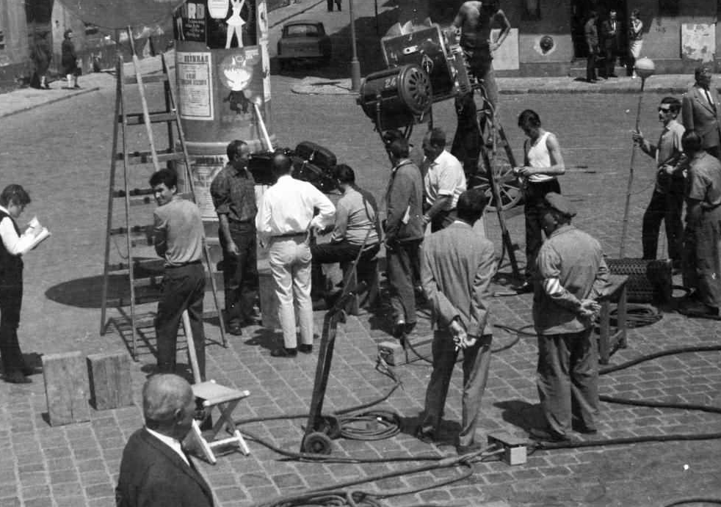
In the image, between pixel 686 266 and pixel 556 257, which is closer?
pixel 556 257

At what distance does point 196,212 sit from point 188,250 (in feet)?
1.11

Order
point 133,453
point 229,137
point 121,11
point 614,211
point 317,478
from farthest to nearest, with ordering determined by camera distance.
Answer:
point 614,211
point 229,137
point 121,11
point 317,478
point 133,453

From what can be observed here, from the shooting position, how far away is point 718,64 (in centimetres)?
3441

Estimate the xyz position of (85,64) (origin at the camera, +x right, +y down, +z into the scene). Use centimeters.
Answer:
(-792, -543, 4023)

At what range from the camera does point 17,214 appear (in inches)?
446

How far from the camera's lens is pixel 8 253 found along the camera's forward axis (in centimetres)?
1141

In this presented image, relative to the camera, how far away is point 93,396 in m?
10.9

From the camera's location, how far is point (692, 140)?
13.2 meters

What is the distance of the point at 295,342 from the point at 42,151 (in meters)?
13.6

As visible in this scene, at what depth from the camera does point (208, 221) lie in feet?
50.5

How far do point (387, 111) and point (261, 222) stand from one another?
2754mm

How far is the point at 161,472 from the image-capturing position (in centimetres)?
571

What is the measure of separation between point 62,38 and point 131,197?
87.4 feet

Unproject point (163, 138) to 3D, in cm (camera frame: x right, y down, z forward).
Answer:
(-344, -201, 2453)

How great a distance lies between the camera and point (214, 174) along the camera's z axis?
50.3ft

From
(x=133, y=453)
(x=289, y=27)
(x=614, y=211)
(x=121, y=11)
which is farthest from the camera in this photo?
(x=289, y=27)

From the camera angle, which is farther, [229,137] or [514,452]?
[229,137]

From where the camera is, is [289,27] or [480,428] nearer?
[480,428]

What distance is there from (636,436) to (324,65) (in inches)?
1224

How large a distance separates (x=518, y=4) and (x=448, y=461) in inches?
1079

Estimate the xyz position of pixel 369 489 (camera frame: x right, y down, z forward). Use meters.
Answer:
(0.06, 1.54, 9.28)

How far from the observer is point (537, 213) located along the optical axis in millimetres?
13788
